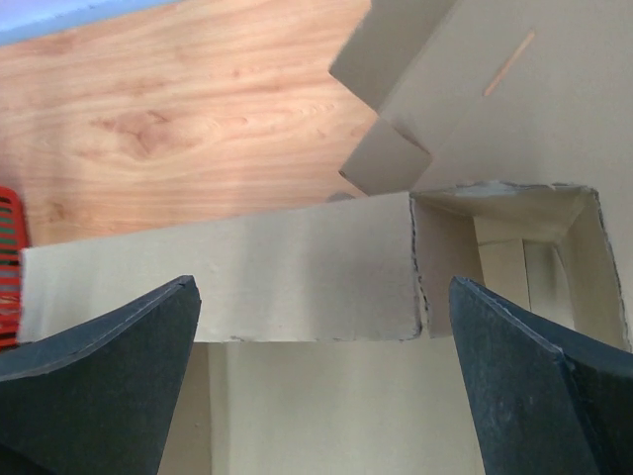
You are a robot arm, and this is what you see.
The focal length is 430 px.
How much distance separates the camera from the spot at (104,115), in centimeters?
52.0 cm.
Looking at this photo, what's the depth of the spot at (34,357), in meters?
Approximately 0.078 m.
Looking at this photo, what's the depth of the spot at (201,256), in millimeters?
It's roughly 214 mm from the lens.
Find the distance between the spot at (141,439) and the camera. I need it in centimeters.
10.5 cm or so.
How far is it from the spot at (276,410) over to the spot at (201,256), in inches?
~9.4 in
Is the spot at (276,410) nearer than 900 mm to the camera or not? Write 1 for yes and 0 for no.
1
